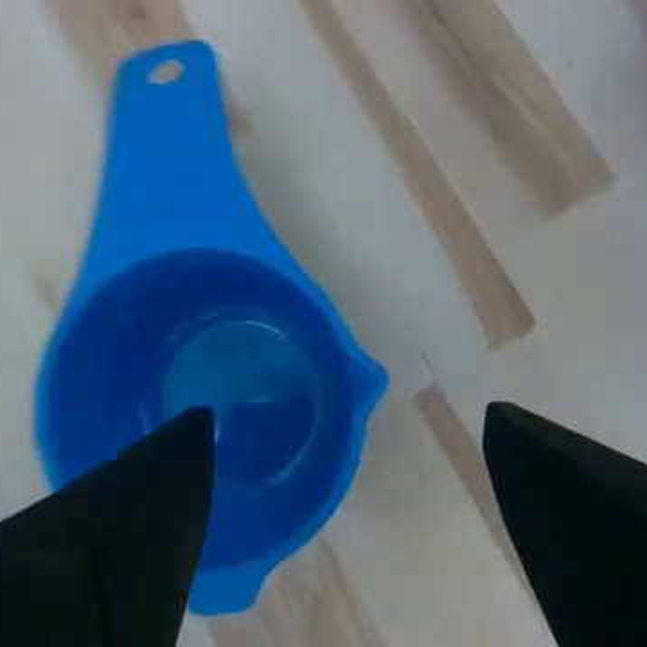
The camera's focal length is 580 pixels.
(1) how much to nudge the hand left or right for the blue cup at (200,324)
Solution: left 0.040 m
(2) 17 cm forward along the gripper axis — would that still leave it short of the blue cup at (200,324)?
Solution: no
